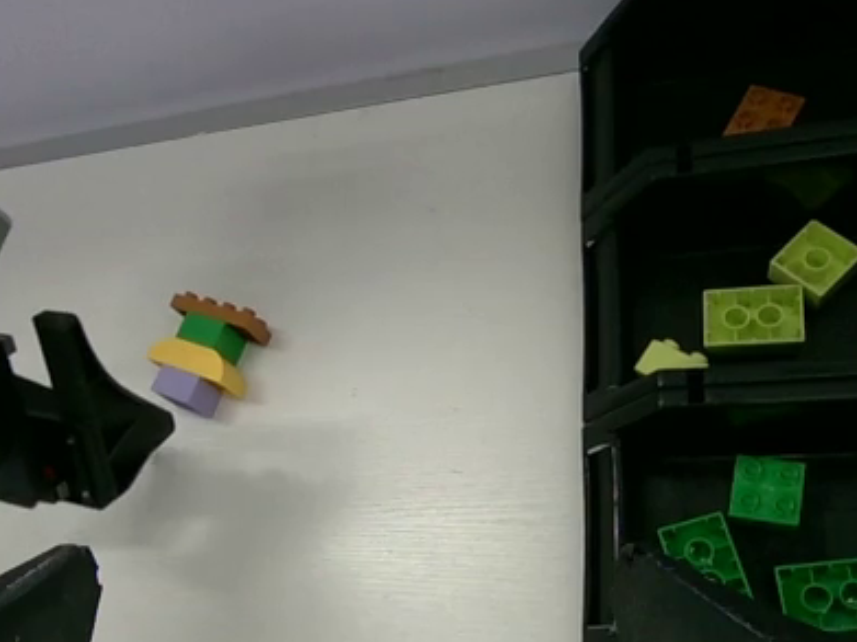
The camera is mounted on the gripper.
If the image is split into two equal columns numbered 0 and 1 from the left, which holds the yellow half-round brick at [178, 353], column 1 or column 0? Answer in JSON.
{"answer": "column 0"}
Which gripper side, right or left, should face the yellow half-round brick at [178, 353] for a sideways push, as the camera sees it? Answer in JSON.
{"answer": "left"}
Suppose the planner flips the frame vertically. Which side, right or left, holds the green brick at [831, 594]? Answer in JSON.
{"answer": "right"}
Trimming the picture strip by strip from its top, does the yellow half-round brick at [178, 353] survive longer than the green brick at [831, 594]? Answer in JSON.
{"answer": "no"}
